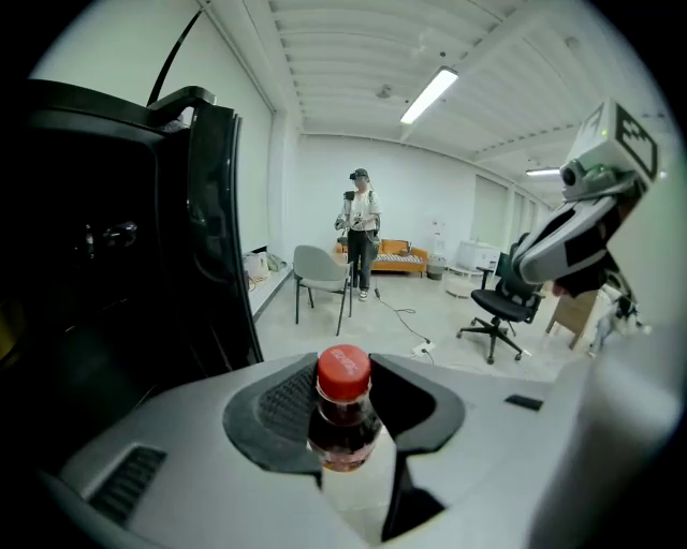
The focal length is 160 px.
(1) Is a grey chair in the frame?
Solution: yes
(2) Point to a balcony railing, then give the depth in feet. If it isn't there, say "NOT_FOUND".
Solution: NOT_FOUND
